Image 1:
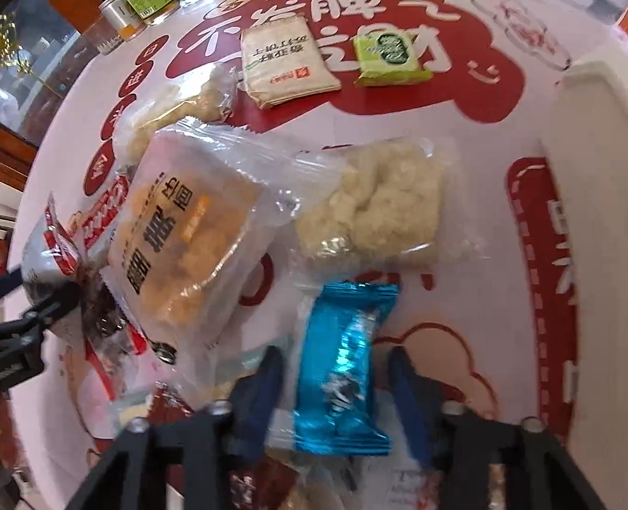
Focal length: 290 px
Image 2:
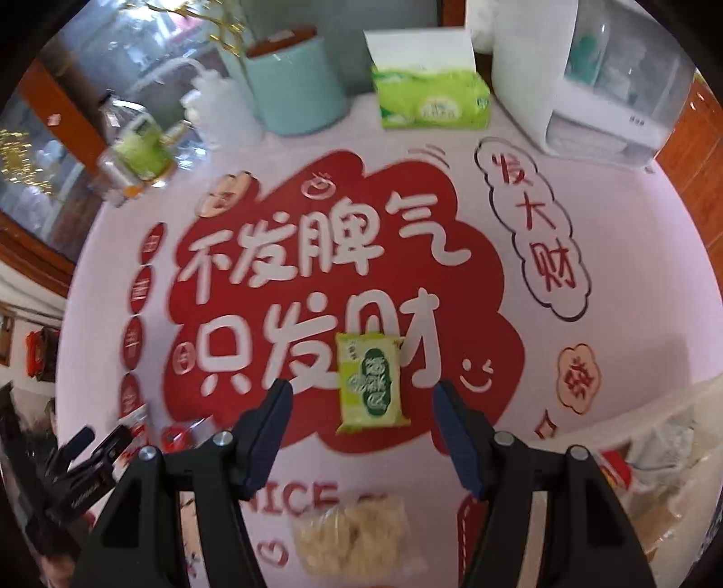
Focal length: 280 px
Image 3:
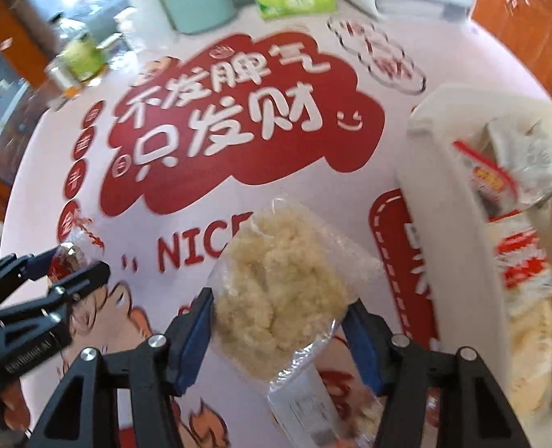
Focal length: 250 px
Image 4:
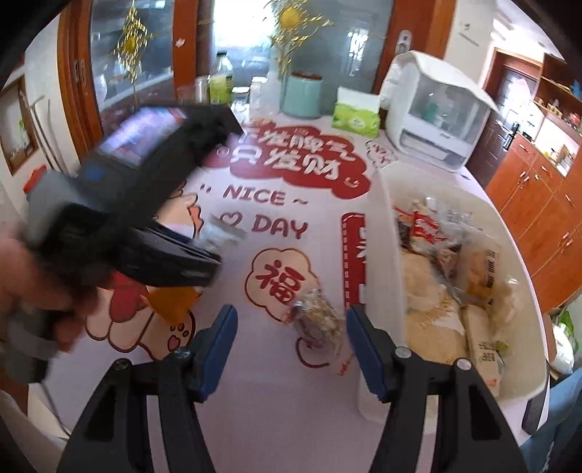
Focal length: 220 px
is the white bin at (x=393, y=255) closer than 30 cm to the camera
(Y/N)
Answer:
Y
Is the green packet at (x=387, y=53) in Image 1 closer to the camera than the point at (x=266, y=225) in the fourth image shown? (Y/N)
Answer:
Y
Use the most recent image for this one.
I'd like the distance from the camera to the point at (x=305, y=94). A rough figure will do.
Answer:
49 cm
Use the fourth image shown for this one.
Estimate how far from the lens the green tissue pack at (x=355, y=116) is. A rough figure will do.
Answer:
50 cm
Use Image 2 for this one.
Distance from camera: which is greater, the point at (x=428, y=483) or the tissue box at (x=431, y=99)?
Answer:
the tissue box at (x=431, y=99)
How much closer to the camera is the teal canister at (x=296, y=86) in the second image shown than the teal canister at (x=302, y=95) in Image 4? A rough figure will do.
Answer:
26 cm
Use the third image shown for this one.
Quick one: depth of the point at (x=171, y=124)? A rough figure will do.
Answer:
25 cm
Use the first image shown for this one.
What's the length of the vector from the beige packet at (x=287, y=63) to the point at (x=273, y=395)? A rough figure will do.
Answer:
20 cm
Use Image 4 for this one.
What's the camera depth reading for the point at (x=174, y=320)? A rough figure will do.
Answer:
17 cm
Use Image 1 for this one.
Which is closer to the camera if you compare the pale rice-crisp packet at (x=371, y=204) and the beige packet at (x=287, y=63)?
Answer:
the pale rice-crisp packet
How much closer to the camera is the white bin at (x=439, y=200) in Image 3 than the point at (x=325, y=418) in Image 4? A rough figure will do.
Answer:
3 cm
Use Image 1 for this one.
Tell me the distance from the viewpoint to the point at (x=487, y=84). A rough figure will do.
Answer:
15 cm
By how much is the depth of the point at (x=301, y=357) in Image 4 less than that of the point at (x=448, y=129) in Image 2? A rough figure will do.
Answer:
8 cm
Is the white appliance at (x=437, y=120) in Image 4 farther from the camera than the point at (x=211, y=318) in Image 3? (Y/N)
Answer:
Y
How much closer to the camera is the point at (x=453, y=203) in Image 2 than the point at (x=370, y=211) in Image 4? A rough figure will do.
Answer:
5 cm
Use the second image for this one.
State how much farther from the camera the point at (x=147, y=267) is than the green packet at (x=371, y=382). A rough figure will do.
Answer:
9 cm
